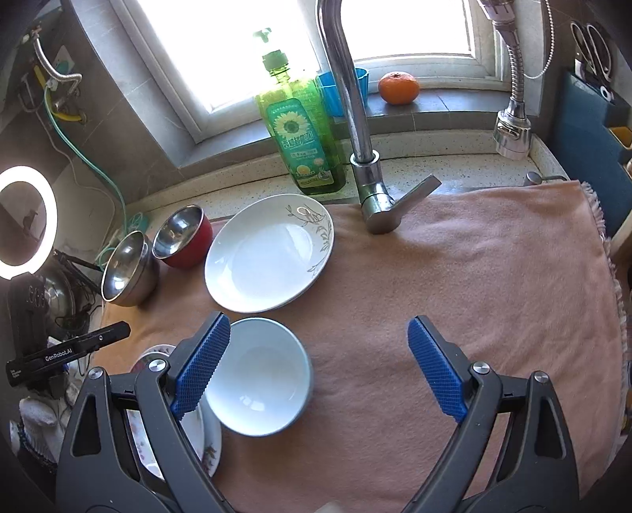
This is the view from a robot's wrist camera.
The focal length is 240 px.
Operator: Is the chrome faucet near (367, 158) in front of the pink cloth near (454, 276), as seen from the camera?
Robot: Nope
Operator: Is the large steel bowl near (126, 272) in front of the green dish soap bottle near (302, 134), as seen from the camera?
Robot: Nope
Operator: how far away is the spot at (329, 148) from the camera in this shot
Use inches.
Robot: The camera is separated from the spot at (329, 148) by 12.8 inches.
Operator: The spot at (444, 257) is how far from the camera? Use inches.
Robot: The depth of the spot at (444, 257) is 9.3 inches.
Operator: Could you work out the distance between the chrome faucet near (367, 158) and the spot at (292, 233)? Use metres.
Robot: The distance separating the chrome faucet near (367, 158) and the spot at (292, 233) is roughly 0.140 metres.
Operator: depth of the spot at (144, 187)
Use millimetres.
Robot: Relative to the camera, the spot at (144, 187) sits at a depth of 553 millimetres.
